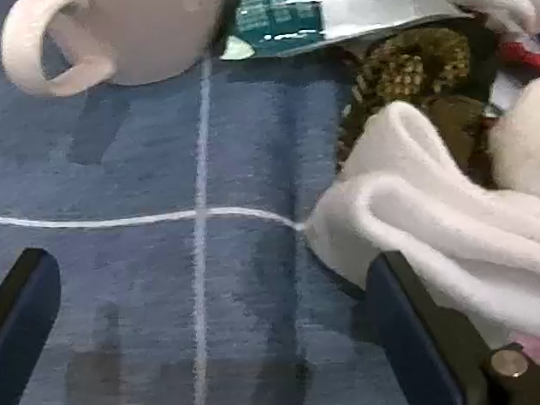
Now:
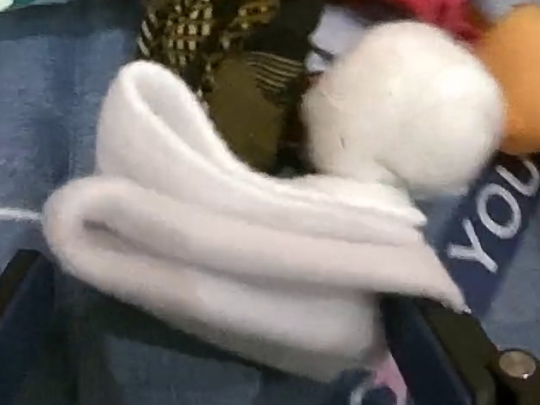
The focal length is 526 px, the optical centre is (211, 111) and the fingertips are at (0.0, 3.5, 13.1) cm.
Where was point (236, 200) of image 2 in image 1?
[464, 203]
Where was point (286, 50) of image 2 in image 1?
[478, 96]
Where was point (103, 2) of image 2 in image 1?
[316, 59]
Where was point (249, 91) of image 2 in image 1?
[453, 126]
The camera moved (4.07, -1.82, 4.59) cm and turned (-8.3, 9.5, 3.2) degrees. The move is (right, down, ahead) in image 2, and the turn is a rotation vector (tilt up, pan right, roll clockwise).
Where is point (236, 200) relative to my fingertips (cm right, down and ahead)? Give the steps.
Match in image 1: (464, 203)
Lens distortion: too large to triangulate
Estimated depth: about 9.1 cm
Right of the camera = (x - centre x) * depth / focal length = (236 - 211) * 9.1 / 526 = 0.4 cm
Down from the camera = (y - centre y) * depth / focal length = (200 - 111) * 9.1 / 526 = 1.5 cm
Offset = (right, down, depth) - fingertips = (0.4, 1.5, 9.1) - (0.0, 3.5, 13.1) = (0.4, -2.0, -4.0) cm
Is that point where the fingertips would close? no
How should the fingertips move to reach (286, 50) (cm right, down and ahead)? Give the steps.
Match in image 1: (478, 96)
Lens distortion: too large to triangulate
Estimated depth: about 11.6 cm
Right of the camera = (x - centre x) * depth / focal length = (286 - 211) * 11.6 / 526 = 1.7 cm
Down from the camera = (y - centre y) * depth / focal length = (50 - 111) * 11.6 / 526 = -1.3 cm
Offset = (right, down, depth) - fingertips = (1.7, -1.3, 11.6) - (0.0, 3.5, 13.1) = (1.7, -4.8, -1.5) cm
Is that point where the fingertips would close? no
